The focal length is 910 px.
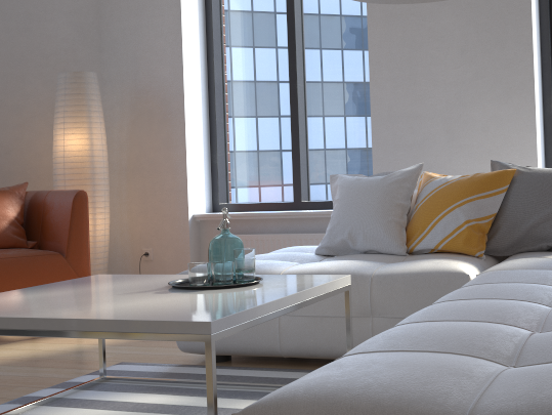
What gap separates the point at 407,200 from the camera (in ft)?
14.4

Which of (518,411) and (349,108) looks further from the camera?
(349,108)

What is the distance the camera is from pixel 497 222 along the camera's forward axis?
414 cm

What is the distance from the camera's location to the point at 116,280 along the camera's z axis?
137 inches

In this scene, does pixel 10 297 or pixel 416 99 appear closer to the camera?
pixel 10 297

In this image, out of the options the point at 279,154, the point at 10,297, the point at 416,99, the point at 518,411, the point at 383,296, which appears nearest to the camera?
the point at 518,411

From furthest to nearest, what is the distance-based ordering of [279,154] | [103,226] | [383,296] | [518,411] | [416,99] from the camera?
[279,154] → [103,226] → [416,99] → [383,296] → [518,411]

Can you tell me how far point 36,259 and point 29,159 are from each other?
1389 mm

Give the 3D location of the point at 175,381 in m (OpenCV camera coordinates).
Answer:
(-0.39, 0.68, 3.62)

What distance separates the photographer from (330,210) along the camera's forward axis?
19.2 feet

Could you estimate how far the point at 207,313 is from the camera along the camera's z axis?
249 centimetres

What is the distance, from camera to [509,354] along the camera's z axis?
191cm

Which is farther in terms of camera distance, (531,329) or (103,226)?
(103,226)

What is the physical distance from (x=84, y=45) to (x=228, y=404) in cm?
373

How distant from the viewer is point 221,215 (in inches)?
239

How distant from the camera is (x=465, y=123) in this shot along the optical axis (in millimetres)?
5337

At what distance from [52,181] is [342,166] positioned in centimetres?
197

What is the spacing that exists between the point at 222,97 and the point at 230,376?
3128mm

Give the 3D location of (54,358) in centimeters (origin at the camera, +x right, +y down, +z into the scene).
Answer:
(-105, 71, 440)

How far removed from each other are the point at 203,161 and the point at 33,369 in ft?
8.13

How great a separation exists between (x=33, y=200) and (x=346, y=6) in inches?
94.6

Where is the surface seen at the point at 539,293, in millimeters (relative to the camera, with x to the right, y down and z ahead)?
(797, 260, 2726)

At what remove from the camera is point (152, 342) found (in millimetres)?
4705
